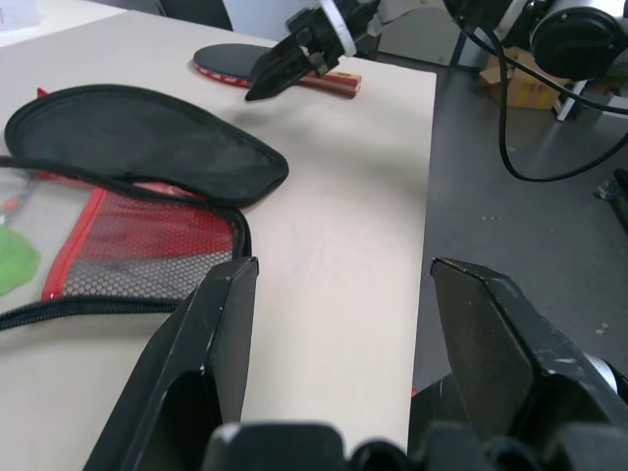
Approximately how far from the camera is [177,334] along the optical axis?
0.217ft

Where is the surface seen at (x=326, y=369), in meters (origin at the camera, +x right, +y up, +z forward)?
(0.007, -0.077, 0.226)

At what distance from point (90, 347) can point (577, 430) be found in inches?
9.25

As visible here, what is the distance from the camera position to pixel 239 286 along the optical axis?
8.3 cm

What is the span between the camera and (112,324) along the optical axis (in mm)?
229

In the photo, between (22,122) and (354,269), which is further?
(22,122)

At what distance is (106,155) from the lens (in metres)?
0.346

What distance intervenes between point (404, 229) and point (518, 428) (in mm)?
269

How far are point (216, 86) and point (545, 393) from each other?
0.544m

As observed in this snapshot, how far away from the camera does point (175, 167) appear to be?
343 mm

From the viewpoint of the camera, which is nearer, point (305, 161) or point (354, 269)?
point (354, 269)

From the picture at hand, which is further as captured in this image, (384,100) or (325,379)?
(384,100)

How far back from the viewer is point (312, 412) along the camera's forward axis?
0.207 metres

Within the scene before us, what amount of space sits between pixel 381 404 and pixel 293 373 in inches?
2.05

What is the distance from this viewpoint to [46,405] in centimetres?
19.4

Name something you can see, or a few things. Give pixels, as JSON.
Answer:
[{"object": "paddle", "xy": [236, 61]}]

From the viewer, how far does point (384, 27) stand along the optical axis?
0.368 m

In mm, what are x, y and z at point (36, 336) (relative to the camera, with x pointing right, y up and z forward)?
(-160, -56, 220)
